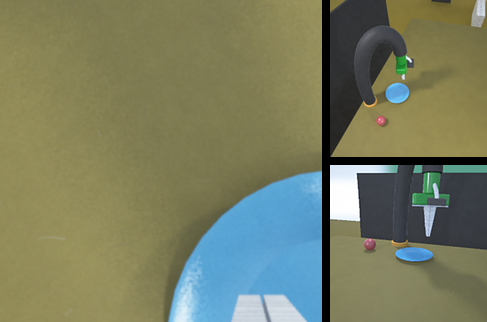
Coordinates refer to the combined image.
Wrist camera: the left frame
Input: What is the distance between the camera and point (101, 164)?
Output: The camera is 23.5 cm from point (101, 164).
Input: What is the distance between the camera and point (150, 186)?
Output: The camera is 23.2 cm from point (150, 186).
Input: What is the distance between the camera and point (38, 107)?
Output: The camera is 23.7 cm from point (38, 107).
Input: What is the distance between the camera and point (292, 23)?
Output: The camera is 22.0 cm from point (292, 23).
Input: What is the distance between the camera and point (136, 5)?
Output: The camera is 22.9 cm from point (136, 5).
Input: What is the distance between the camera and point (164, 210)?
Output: The camera is 23.2 cm from point (164, 210).
